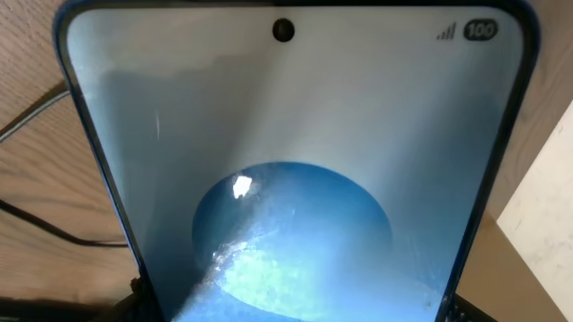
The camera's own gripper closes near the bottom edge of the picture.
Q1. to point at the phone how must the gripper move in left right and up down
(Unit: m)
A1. Depth aside, aligning with the phone needs a move of 0.00 meters to the right and 0.06 meters up.

